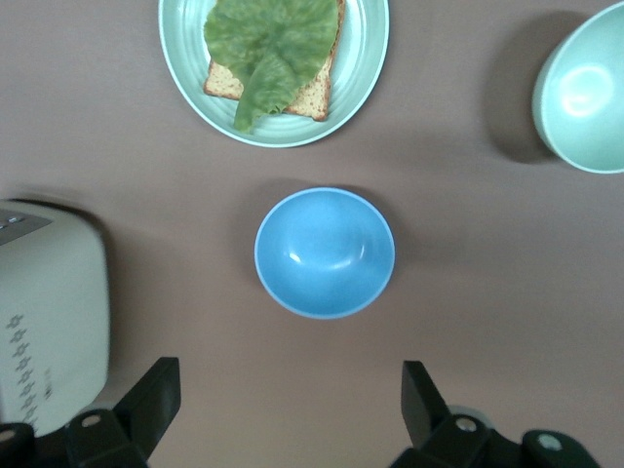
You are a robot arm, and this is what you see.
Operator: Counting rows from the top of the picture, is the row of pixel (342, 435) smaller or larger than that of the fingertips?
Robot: Larger
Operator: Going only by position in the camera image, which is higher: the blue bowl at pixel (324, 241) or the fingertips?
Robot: The blue bowl at pixel (324, 241)
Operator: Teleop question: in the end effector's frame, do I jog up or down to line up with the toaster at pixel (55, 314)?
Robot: down
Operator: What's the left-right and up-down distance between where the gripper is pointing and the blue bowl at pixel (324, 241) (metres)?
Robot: right 0.020, up 0.037
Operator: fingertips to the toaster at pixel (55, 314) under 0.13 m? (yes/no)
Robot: No
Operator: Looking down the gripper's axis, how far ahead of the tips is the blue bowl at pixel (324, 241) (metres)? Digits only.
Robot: 0.247
